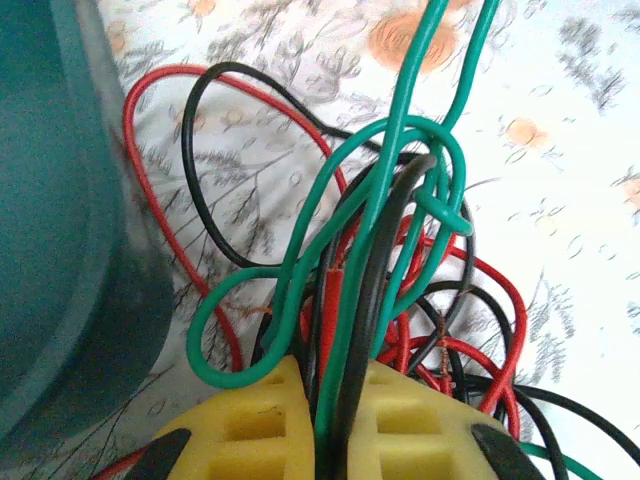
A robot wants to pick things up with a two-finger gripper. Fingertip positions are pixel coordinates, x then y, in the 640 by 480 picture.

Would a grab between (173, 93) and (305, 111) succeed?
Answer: No

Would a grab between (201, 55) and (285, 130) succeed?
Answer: Yes

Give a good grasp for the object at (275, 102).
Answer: [[190, 74], [381, 150]]

